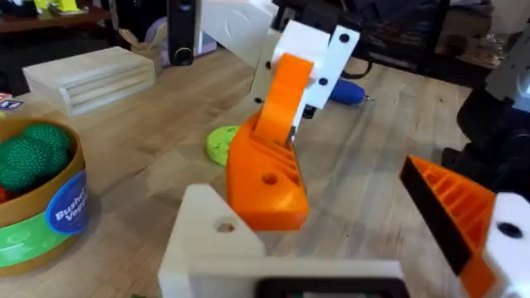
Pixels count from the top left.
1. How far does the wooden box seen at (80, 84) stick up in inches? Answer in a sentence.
Its top is 2.0 in up.
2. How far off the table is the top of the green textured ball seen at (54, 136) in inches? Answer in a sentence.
It reaches 4.3 in.
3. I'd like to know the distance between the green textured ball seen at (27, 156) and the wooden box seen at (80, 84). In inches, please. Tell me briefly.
Approximately 11.4 in.
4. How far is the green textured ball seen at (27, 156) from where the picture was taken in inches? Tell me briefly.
About 10.5 in.
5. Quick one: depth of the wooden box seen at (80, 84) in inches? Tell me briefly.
Around 20.1 in.
